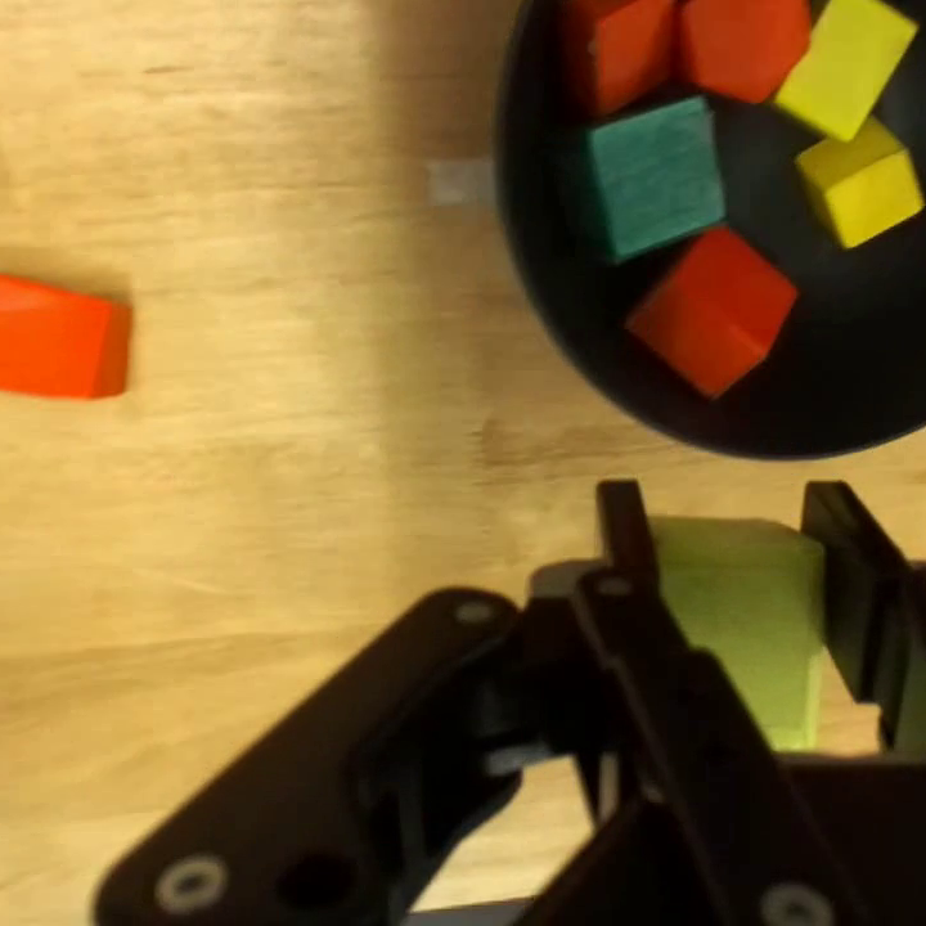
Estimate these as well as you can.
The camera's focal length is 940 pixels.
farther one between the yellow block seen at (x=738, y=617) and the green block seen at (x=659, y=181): The green block
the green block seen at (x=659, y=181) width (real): 1.6 in
